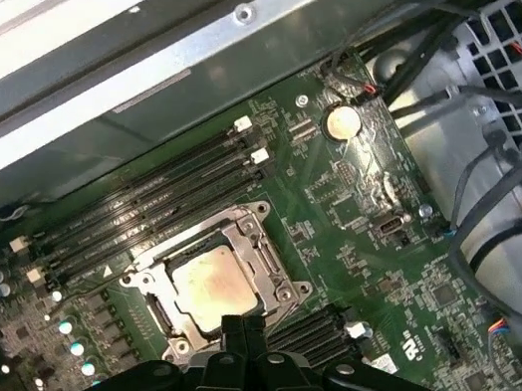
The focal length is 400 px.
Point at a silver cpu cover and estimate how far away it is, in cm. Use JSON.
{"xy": [218, 269], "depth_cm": 23.4}
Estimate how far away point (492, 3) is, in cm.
20.9
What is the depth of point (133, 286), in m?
0.24
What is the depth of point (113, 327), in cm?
23.8
